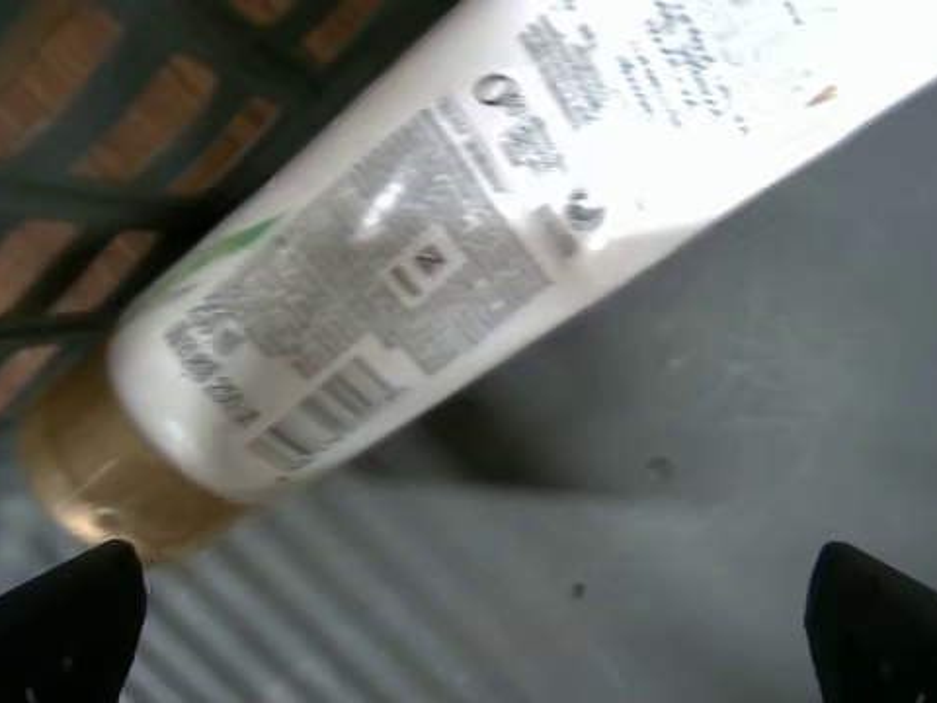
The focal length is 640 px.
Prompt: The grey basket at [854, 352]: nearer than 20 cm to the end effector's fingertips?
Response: yes

